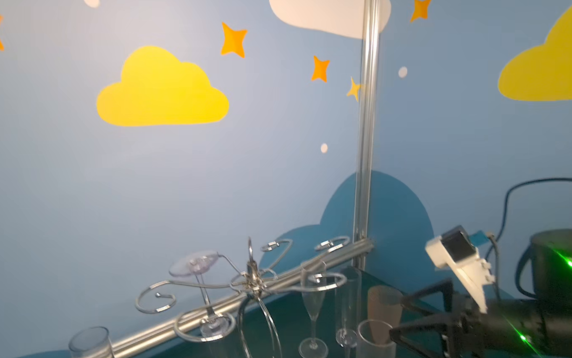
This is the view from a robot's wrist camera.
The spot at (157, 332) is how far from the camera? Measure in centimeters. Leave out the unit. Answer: 57.7
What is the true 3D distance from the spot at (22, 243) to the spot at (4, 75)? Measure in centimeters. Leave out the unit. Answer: 24.8
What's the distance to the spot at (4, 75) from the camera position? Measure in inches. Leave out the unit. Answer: 17.1
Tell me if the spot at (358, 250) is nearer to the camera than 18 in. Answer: No.
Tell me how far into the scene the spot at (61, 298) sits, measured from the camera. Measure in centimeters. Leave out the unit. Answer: 50.1
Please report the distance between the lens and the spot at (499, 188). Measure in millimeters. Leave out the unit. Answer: 672
